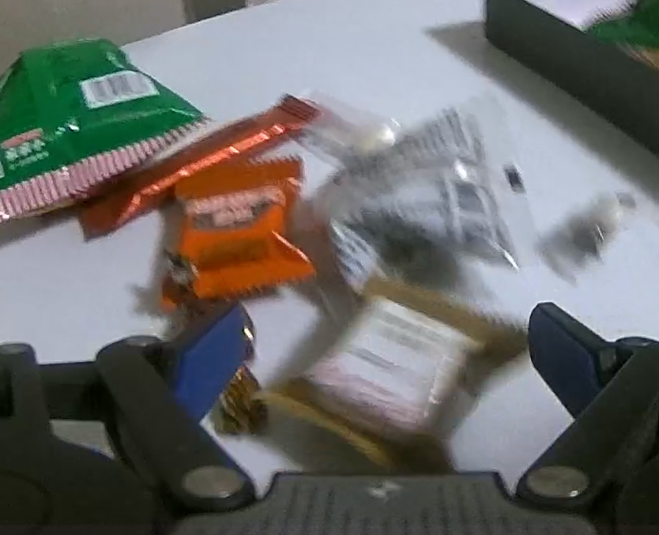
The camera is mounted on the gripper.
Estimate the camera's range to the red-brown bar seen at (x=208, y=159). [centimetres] 26 cm
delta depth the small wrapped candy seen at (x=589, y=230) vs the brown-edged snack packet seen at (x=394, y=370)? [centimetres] 7 cm
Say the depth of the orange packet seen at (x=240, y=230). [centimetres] 21 cm
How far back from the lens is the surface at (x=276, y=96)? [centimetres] 32 cm
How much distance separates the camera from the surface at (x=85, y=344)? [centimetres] 20 cm
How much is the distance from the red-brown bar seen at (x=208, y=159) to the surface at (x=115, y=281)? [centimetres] 7 cm
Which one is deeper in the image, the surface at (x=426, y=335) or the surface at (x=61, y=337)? The surface at (x=61, y=337)
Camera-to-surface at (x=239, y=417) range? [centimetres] 17 cm
